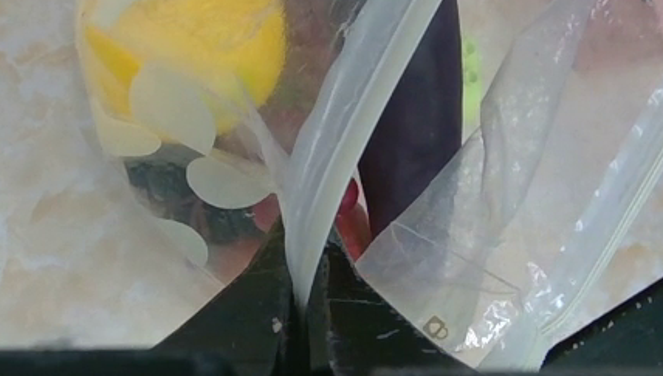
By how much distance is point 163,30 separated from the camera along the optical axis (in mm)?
180

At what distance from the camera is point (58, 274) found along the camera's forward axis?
29.7 cm

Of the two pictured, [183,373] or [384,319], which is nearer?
[183,373]

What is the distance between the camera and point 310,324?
90 mm

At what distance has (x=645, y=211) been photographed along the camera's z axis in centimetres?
43.7

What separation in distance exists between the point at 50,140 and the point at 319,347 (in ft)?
0.84

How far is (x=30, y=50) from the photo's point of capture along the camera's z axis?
11.77 inches

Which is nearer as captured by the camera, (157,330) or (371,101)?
(371,101)

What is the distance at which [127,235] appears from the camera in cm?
31.0

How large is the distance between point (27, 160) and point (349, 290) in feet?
0.79

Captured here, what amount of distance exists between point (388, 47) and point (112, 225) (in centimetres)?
23.4

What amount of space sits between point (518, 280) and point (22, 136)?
0.23m

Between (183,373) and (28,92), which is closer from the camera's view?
(183,373)

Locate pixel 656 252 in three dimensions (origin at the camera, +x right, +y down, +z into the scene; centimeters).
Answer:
(20.7, 4.1, 43.9)

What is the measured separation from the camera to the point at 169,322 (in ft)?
1.04

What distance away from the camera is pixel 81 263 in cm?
30.2

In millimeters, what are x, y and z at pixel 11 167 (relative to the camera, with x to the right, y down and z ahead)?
(-143, -9, 293)

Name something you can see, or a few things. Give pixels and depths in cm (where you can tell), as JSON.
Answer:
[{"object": "yellow lemon", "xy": [180, 34], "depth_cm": 17.7}, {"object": "zip-top bag", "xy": [583, 75]}]
